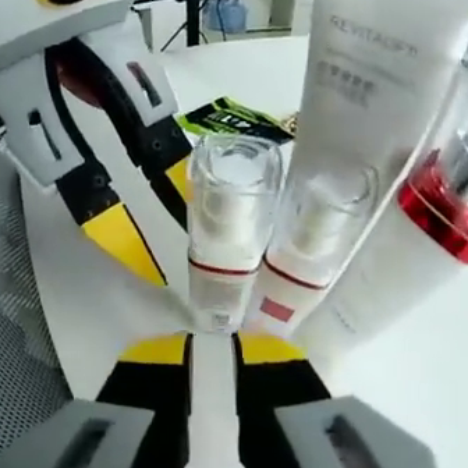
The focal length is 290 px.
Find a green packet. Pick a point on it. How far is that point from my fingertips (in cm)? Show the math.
Where the fingertips would meet: pixel (240, 321), depth ~ 12.8 cm
Green packet: pixel (223, 117), depth ~ 33.0 cm
Ahead = object depth - fingertip depth = 33.0 - 12.8 = 20.2 cm
Right of the fingertips ~ -0.3 cm
Down from the fingertips ~ -15.3 cm
Straight-line distance = sqrt(ahead**2 + right**2 + down**2) = sqrt(20.2**2 + (-0.3)**2 + (-15.3)**2) = 25.3 cm
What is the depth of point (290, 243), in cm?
9.6
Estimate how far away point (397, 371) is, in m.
0.141
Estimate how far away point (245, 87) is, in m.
0.400
